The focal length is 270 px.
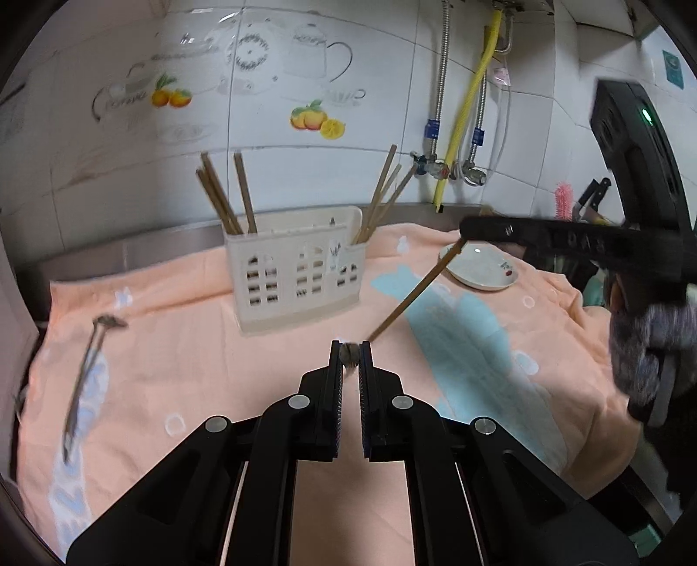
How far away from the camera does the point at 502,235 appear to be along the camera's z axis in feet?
0.49

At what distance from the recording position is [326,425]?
0.07 m

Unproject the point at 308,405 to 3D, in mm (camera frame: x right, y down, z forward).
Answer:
(-13, 38, 75)

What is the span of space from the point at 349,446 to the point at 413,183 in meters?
0.52

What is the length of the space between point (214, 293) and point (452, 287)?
0.44m

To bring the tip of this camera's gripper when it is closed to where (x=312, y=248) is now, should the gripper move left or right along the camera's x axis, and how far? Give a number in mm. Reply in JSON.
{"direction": "left", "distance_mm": 46}

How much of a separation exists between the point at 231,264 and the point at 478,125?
0.59m

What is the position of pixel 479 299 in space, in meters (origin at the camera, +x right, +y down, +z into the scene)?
(0.247, 0.035, 0.476)

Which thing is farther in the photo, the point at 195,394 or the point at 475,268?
the point at 475,268

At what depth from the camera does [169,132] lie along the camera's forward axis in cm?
28.3

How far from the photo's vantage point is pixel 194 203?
14.27 inches

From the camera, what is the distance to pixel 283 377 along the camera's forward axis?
29.3cm

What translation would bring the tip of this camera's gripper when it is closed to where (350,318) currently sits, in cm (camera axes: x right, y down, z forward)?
(-0.1, 2.1, 26.9)

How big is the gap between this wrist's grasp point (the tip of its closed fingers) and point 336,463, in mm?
158

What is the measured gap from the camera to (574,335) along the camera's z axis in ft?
1.23

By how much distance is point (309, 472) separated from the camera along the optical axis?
19.9 centimetres

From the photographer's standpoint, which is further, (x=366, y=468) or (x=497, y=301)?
(x=497, y=301)

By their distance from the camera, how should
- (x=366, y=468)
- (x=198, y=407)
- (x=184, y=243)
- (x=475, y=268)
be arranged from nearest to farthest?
(x=366, y=468) → (x=198, y=407) → (x=184, y=243) → (x=475, y=268)

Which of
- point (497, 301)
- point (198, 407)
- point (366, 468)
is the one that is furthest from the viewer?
point (497, 301)

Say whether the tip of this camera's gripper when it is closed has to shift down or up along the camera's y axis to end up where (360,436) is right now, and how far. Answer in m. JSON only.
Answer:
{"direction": "down", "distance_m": 0.121}

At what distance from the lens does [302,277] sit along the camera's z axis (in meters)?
0.34

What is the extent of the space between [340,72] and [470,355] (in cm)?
49.9

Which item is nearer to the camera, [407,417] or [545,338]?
[407,417]

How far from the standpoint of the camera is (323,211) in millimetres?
379

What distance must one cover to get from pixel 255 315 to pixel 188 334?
0.11 m

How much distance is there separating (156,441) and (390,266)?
1.649 feet

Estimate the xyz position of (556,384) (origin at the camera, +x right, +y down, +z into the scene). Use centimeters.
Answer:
(31.1, 15.6, 29.7)
